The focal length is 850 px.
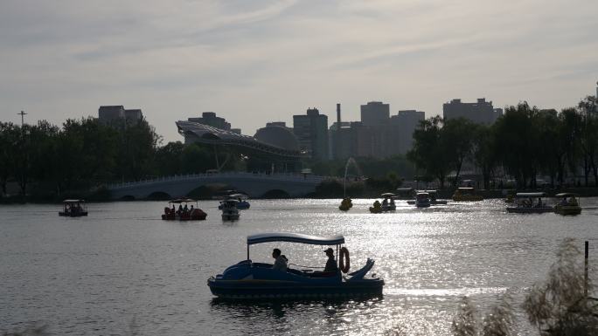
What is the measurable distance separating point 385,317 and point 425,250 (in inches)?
978

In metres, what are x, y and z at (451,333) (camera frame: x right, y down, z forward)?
(5.18, 5.64, 29.02)

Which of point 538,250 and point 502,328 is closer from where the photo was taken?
point 502,328

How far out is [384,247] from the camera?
5909 cm

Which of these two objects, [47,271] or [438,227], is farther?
[438,227]

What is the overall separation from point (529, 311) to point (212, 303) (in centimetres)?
2123

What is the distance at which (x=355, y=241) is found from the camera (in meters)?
63.9

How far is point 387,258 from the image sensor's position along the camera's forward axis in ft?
170

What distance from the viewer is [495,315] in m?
15.8

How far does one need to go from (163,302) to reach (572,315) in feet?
77.6

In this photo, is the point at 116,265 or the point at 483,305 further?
the point at 116,265

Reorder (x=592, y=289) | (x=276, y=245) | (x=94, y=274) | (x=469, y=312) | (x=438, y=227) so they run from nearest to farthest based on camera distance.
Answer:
(x=469, y=312) → (x=592, y=289) → (x=94, y=274) → (x=276, y=245) → (x=438, y=227)

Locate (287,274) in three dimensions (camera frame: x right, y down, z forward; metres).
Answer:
(-0.50, 4.49, 36.00)

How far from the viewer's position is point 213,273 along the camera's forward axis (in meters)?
45.3

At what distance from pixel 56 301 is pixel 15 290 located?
15.8 feet

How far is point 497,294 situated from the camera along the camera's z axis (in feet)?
117

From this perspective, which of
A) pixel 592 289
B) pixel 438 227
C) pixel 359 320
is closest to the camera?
pixel 592 289

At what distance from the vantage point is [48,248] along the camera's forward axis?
62.9 meters

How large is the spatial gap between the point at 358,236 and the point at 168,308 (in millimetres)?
34468

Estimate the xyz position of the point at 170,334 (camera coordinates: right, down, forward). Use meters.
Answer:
(-4.53, 5.90, 30.20)

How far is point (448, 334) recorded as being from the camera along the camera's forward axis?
28.9 meters

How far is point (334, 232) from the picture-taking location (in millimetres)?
72625

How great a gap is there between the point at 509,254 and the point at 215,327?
82.7 ft
